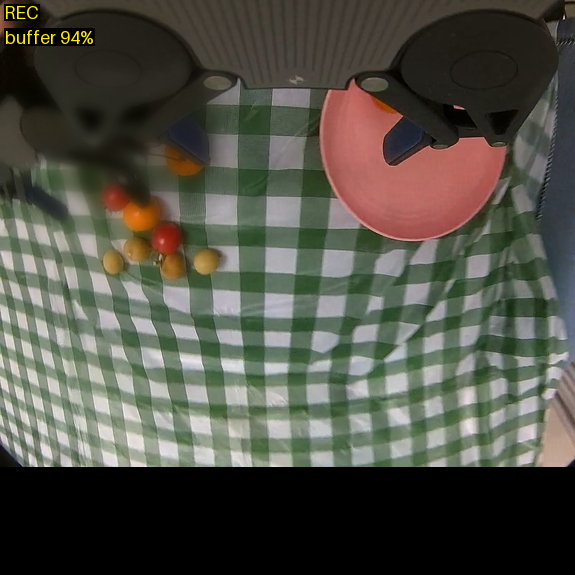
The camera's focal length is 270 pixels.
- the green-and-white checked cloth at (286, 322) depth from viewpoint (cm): 30.9
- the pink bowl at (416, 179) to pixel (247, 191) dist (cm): 16.5
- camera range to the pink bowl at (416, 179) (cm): 24.1
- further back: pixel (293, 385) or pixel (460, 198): pixel (293, 385)
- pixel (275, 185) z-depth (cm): 24.7
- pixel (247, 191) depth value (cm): 24.7
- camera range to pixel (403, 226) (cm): 24.8
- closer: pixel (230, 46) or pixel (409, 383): pixel (230, 46)
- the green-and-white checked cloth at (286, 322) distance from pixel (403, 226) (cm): 17.5
